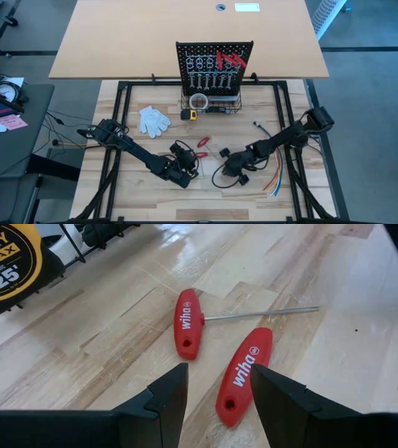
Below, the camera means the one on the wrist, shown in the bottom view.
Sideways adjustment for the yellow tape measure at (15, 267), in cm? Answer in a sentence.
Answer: The sideways correction needed to align the end effector with the yellow tape measure at (15, 267) is 14.5 cm to the left.
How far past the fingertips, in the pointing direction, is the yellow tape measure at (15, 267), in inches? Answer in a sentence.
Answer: Counting only the direction the gripper points, the yellow tape measure at (15, 267) is ahead of the jaw tips by 2.3 in.
